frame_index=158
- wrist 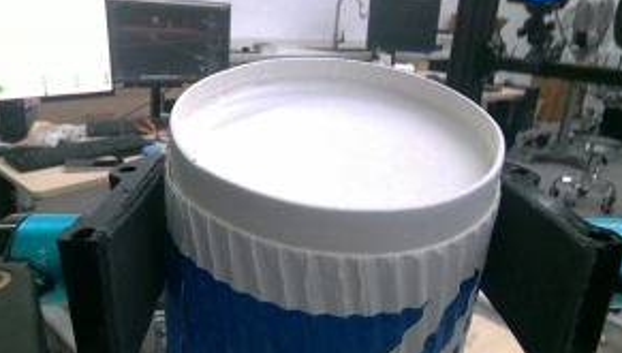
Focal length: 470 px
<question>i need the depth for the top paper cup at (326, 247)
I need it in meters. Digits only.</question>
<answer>0.07</answer>
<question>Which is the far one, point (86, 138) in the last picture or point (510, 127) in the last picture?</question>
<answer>point (510, 127) in the last picture</answer>
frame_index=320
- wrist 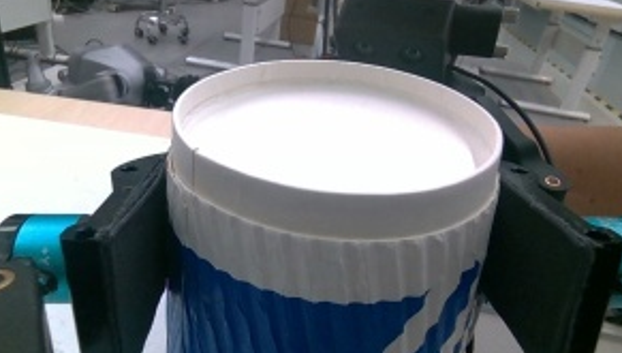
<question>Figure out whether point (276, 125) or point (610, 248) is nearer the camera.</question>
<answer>point (610, 248)</answer>
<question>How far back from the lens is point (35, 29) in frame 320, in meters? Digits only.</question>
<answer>2.59</answer>
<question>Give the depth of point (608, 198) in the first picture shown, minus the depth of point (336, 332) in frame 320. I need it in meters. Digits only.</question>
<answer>3.04</answer>
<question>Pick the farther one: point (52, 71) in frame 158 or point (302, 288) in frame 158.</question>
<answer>point (52, 71) in frame 158</answer>
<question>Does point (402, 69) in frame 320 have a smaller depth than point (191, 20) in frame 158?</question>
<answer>Yes</answer>
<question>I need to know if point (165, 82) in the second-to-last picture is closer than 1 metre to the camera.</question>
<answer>No</answer>
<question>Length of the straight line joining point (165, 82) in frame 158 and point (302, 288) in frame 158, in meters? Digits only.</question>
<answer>1.81</answer>
